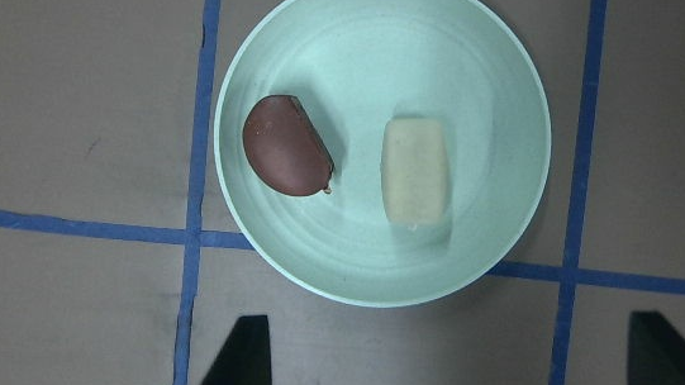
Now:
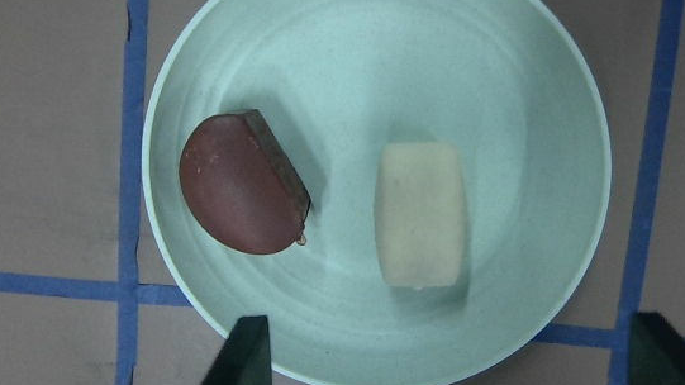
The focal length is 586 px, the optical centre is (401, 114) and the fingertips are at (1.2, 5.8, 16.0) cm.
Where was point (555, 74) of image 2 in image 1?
[511, 71]
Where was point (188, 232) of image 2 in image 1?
[243, 186]
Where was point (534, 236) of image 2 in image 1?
[499, 192]
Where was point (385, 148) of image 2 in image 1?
[389, 122]
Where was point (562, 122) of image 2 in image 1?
[517, 106]
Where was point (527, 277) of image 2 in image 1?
[493, 221]
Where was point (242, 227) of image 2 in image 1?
[286, 174]
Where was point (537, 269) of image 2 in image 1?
[501, 215]
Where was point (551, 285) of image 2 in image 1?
[510, 226]
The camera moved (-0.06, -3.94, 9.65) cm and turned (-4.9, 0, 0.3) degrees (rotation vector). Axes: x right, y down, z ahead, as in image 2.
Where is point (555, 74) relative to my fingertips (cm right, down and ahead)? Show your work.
Same point in image 1: (511, 71)
Lens distortion: small
Corrected for the turn = (511, 71) rotated by (4.9, 0, -0.3) degrees = (512, 20)
Parallax in y = 20 − 74 = -54 px
Pixels from centre = 20 − 114 = -94 px
Depth = (focal length × move down − pixels from centre × move ahead) ÷ parallax = (586 × (-3.94) − (-94) × 9.65) ÷ (-54) = (-2308.84 − (-907.1)) ÷ (-54) = -1401.74 ÷ (-54) = 26.0 cm
Right of the camera = (x − centre x) × depth ÷ focal length = (555 − 401) × 26.0 ÷ 586 = 6.8 cm
Down from the camera = (y − centre y) × depth ÷ focal length = (74 − 114) × 26.0 ÷ 586 = -1.8 cm
Offset = (right, down, depth) − fingertips = (6.8, -1.8, 26.0) − (1.2, 5.8, 16.0) = (5.6, -7.6, 10.0) cm
Would closing now pinch that exact spot? no
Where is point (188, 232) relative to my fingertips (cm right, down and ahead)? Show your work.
Same point in image 1: (243, 186)
Lens distortion: small
Corrected for the turn = (243, 186) rotated by (4.9, 0, -0.3) degrees = (244, 136)
Parallax in y = 136 − 232 = -96 px
Pixels from centre = 136 − 114 = 22 px
Depth = (focal length × move down − pixels from centre × move ahead) ÷ parallax = (586 × (-3.94) − 22 × 9.65) ÷ (-96) = (-2308.84 − 212.3) ÷ (-96) = -2521.14 ÷ (-96) = 26.3 cm
Right of the camera = (x − centre x) × depth ÷ focal length = (188 − 401) × 26.3 ÷ 586 = -9.6 cm
Down from the camera = (y − centre y) × depth ÷ focal length = (232 − 114) × 26.3 ÷ 586 = 5.3 cm
Offset = (right, down, depth) − fingertips = (-9.6, 5.3, 26.3) − (1.2, 5.8, 16.0) = (-10.8, -0.5, 10.3) cm
Would closing now pinch that exact spot? no
